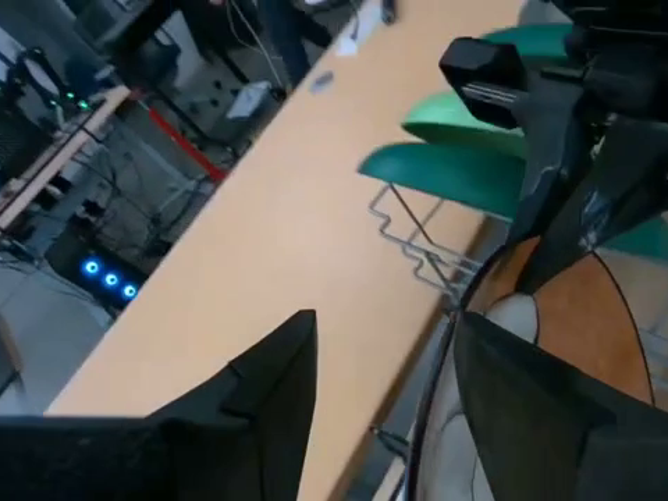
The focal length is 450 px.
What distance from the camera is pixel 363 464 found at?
1.654 ft

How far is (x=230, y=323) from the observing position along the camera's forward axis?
78.2 cm

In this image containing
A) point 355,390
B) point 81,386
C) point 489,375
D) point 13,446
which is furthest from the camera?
point 81,386

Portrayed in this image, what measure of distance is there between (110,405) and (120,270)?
5.416 feet

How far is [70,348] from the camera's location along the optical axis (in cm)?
266.5

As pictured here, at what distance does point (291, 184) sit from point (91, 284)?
176.2 centimetres

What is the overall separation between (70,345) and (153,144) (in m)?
1.425

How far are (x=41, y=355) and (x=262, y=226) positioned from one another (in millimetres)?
2670

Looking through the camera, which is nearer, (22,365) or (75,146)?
(75,146)

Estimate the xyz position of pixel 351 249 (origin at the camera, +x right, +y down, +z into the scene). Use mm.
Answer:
(27, -1, 714)

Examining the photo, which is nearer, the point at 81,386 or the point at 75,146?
the point at 81,386

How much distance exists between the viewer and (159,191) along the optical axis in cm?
307.8

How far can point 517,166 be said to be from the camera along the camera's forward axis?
284 mm

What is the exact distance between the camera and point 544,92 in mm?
205

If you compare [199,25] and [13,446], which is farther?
[199,25]

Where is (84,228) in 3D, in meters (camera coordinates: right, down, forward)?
(-1.371, -0.118, 2.448)

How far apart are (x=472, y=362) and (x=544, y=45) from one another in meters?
0.308

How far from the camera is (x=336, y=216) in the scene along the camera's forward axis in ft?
2.593

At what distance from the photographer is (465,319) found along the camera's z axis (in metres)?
0.098

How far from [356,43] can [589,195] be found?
3.713 ft

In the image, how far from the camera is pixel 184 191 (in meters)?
2.995

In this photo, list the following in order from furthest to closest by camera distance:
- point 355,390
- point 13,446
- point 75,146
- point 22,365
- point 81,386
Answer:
point 22,365
point 75,146
point 81,386
point 355,390
point 13,446

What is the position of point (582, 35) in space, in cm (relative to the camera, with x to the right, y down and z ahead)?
(11.2, -9.7, 20.3)
